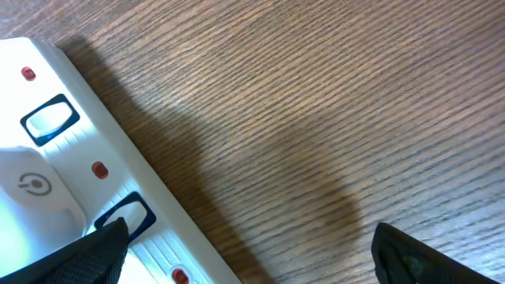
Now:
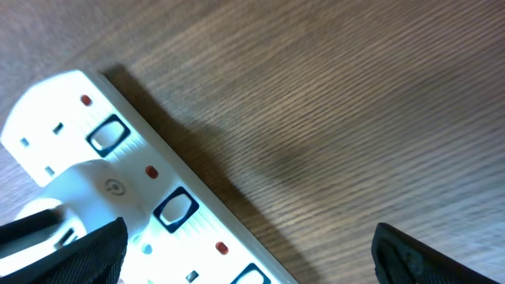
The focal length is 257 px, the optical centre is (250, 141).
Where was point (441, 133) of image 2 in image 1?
[439, 127]
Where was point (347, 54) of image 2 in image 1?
[322, 31]
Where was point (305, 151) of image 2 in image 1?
[273, 149]
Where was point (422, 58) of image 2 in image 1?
[412, 35]
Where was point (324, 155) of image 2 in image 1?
[296, 154]
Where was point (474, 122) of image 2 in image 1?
[480, 113]
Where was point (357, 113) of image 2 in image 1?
[335, 102]
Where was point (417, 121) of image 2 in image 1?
[409, 112]
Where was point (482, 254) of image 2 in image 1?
out of view
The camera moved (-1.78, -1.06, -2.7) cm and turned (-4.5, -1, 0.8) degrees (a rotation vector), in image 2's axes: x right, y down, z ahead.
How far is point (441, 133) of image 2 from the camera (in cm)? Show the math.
Match in image 1: (439, 127)
Lens distortion: small
With the camera's turn undone = (439, 127) rotated by (4.5, 1, -0.8) degrees = (447, 104)
Disparity in y = 104 − 133 = -29 px
Pixels from centre = 104 − 141 = -37 px
Depth = (focal length × move down − pixels from centre × move ahead) ÷ disparity = (257 × (-1.06) − (-37) × (-2.7)) ÷ (-29) = (-272.42 − 99.9) ÷ (-29) = -372.32 ÷ (-29) = 12.8 cm
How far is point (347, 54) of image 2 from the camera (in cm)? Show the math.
Match in image 1: (322, 31)
Lens distortion: small
With the camera's turn undone = (322, 31) rotated by (4.5, 1, -0.8) degrees = (328, 4)
Disparity in y = 4 − 54 = -50 px
Pixels from centre = 4 − 141 = -137 px
Depth = (focal length × move down − pixels from centre × move ahead) ÷ disparity = (257 × (-1.06) − (-137) × (-2.7)) ÷ (-50) = (-272.42 − 369.9) ÷ (-50) = -642.32 ÷ (-50) = 12.8 cm
